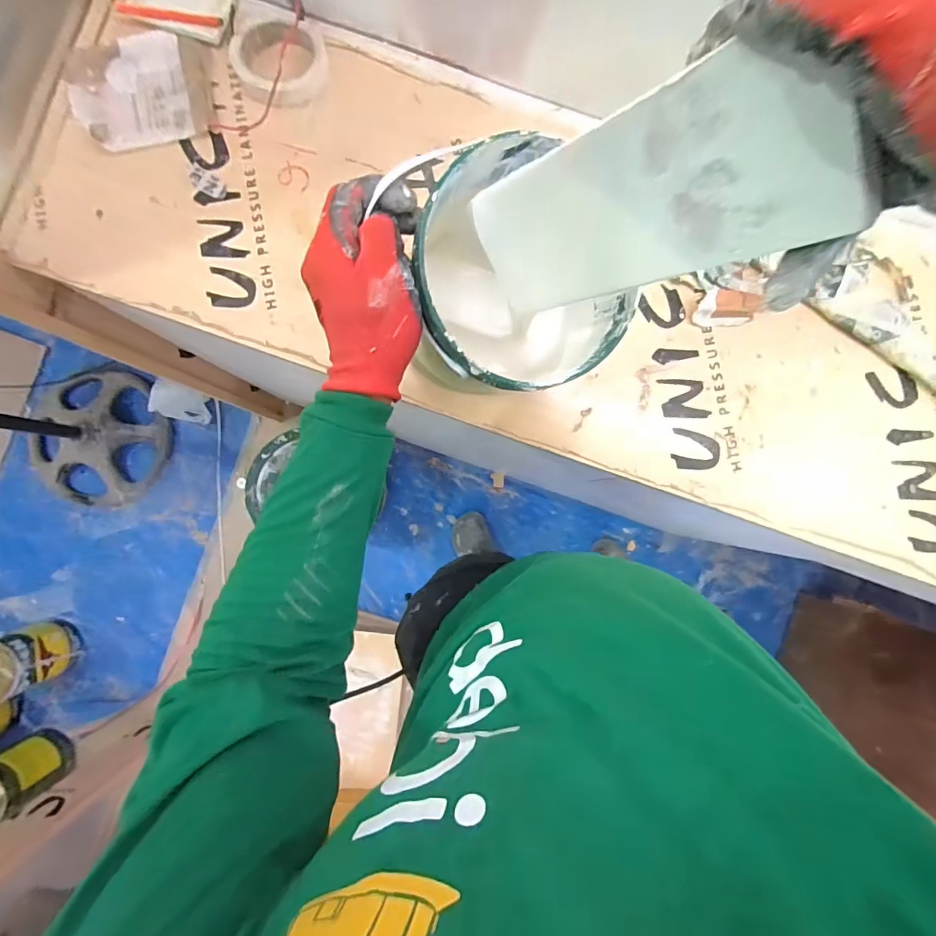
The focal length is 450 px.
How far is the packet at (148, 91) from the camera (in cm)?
55.3
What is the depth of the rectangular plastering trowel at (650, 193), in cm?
25.2
